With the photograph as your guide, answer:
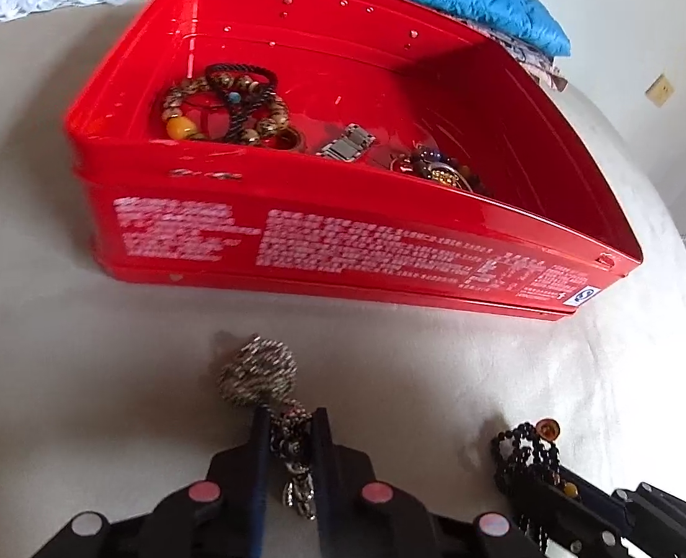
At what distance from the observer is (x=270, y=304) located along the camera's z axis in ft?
0.468

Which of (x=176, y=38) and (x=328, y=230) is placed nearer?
(x=328, y=230)

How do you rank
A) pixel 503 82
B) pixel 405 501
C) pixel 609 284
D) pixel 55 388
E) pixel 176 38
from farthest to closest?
pixel 503 82, pixel 176 38, pixel 609 284, pixel 55 388, pixel 405 501

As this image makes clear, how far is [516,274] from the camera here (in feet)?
0.494

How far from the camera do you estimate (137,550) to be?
53mm

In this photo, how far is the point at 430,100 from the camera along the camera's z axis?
28.6 centimetres

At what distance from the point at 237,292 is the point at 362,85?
20.2 cm

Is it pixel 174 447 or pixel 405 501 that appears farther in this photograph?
pixel 174 447

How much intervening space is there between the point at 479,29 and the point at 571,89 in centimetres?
42.8

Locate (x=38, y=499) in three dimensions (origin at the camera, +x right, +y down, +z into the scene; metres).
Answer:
(-0.096, 0.068, 0.077)

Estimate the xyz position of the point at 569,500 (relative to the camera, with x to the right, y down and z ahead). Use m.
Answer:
(0.091, 0.079, 0.109)

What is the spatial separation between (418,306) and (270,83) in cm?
15.3

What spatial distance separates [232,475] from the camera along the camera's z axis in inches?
3.15

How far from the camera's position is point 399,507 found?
6.9cm

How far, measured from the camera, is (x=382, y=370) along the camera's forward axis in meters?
0.146

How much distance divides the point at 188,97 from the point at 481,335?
202 millimetres

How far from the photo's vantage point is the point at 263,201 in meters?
0.102

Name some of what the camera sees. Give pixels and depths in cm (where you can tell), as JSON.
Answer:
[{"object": "silver ball-chain necklace", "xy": [257, 370]}, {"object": "open red tin", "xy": [350, 244], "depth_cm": 12.4}, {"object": "metal watch band", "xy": [346, 143]}]
